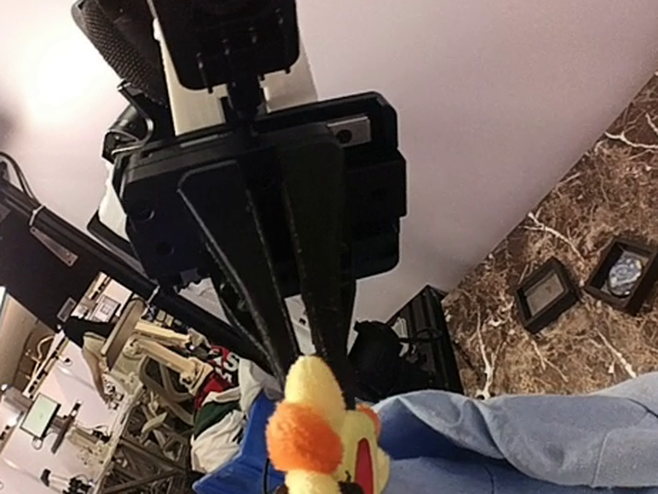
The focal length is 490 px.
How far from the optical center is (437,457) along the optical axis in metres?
0.18

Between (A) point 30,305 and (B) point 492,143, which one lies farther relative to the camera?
(A) point 30,305

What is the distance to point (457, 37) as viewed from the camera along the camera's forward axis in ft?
1.92

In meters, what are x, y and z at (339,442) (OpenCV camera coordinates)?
(0.002, 0.037, 0.088)

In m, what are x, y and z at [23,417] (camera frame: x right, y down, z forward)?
(-2.263, 1.262, 2.977)

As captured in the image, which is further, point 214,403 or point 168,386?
point 168,386

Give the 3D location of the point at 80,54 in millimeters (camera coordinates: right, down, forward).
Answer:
(-362, -283, 614)

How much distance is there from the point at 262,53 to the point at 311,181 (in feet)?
0.13

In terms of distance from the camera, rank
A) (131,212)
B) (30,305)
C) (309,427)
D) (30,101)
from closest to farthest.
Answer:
(309,427), (131,212), (30,101), (30,305)

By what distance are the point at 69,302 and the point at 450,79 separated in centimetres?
79.9

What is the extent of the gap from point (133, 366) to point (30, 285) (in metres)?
2.04

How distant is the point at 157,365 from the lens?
2.67m

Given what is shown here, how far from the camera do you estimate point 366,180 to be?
179 mm

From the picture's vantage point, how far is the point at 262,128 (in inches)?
6.38

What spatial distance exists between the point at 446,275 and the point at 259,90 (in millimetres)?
647

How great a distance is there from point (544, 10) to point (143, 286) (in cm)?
76.0

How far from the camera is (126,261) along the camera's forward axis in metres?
0.78

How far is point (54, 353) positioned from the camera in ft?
11.86

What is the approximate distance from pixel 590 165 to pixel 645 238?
18.3cm

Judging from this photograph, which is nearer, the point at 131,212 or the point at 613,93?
the point at 131,212

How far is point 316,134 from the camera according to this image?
14.6 cm

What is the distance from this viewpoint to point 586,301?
1.557 ft

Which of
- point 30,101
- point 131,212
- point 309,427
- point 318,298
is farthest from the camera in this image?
point 30,101
